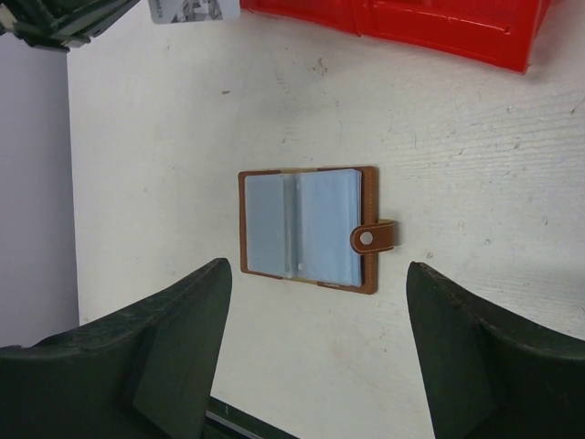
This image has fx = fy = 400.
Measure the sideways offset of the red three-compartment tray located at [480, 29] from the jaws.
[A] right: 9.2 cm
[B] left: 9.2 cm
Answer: A
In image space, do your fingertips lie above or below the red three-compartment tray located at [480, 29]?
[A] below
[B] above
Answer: A
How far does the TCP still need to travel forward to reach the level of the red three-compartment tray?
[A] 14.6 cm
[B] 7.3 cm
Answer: A
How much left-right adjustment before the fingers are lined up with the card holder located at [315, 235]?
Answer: left: 0.5 cm
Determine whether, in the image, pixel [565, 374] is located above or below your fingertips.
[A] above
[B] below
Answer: B
